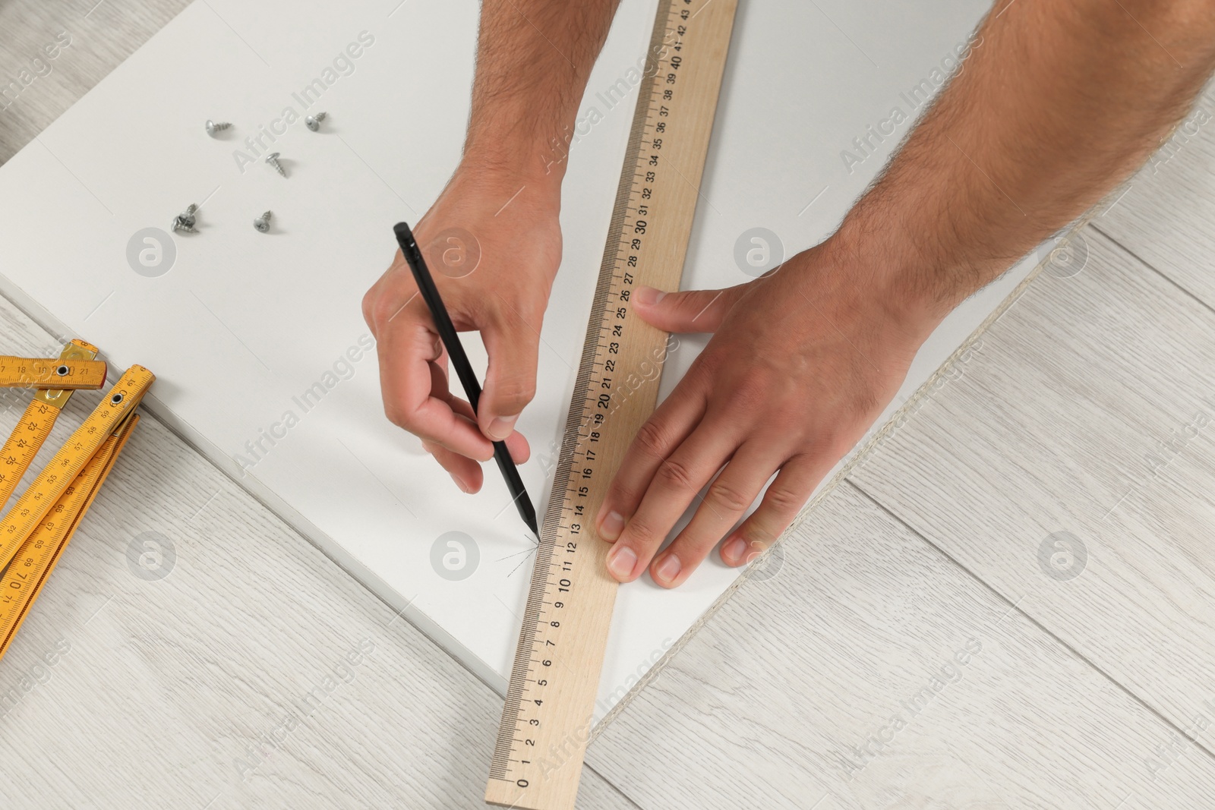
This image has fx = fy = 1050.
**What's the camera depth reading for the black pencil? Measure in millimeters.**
546

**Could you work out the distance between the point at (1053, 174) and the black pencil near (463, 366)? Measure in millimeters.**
338

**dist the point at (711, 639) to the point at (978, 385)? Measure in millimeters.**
253

